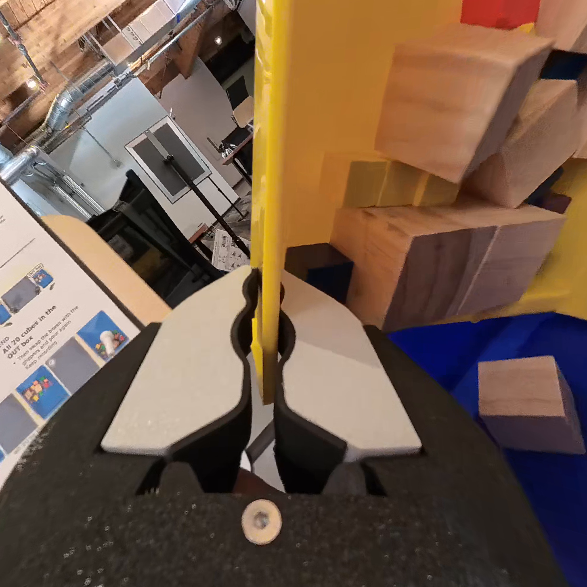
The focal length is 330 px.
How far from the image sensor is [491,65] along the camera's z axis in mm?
122

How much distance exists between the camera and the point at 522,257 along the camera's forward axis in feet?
0.567

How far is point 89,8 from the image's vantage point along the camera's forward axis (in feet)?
12.613

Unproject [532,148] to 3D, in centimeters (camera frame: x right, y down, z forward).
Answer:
(10.8, -6.6, 15.9)

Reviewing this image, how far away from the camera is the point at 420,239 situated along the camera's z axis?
0.458 ft

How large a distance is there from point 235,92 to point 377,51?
4.345m

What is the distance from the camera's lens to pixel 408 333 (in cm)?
25.9

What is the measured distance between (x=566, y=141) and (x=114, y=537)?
0.223 m

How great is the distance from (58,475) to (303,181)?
0.145 m

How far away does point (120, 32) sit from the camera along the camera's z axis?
4.187m

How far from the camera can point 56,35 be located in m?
3.743

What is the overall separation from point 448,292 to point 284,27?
0.131m

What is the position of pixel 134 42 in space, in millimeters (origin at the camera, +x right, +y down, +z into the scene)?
(-2188, -3419, 4277)

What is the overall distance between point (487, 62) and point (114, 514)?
168mm

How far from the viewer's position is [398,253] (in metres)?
0.143

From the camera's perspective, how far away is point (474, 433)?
0.069 meters

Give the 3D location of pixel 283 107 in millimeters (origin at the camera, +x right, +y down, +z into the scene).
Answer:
(-3, -46, 81)
